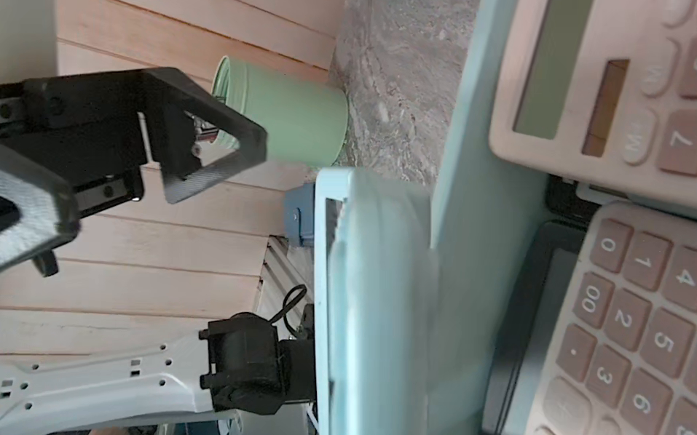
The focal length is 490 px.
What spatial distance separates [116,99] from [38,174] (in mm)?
101

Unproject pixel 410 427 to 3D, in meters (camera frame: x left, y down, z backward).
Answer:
(-0.009, 0.026, -0.066)

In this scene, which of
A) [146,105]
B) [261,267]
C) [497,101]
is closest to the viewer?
[497,101]

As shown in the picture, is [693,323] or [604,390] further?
[604,390]

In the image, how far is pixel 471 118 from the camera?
0.678 feet

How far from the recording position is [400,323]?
0.218 ft

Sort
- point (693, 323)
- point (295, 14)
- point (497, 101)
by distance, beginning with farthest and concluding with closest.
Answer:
point (295, 14), point (497, 101), point (693, 323)

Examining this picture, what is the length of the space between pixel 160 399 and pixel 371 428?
0.470 meters

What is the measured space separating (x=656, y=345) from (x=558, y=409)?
2.07 inches

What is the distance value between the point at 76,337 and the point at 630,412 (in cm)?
78.9

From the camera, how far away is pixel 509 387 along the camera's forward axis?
225 millimetres

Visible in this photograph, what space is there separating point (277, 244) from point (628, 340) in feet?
2.237

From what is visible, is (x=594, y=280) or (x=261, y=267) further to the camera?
(x=261, y=267)

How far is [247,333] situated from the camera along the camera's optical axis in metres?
0.507

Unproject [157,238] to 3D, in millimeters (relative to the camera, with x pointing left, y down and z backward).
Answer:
(283, 29, -762)

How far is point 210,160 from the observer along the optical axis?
27.4 centimetres

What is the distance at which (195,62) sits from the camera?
0.717 m

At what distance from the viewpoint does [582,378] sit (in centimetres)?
18.6

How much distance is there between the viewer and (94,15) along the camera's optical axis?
65.3cm

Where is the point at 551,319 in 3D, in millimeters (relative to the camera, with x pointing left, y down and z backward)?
(-91, 42, -211)

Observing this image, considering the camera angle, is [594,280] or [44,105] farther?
[44,105]

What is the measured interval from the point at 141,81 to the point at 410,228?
0.223 meters

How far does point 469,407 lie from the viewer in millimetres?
238
